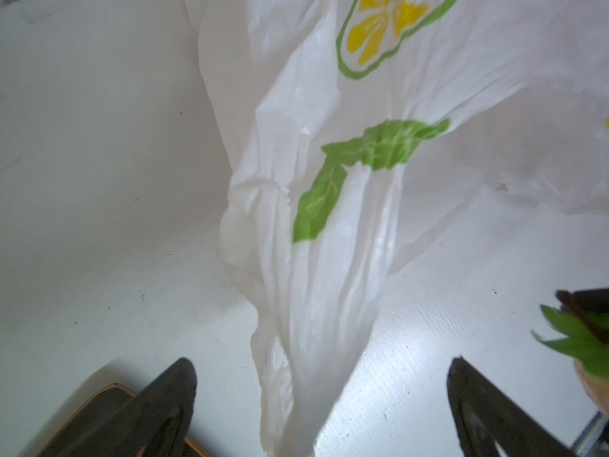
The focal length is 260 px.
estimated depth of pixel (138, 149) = 27 centimeters.
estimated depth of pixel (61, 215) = 25 centimeters.
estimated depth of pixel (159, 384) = 8 centimeters.
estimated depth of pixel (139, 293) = 25 centimeters.
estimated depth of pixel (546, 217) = 30 centimeters.
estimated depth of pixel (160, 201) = 26 centimeters.
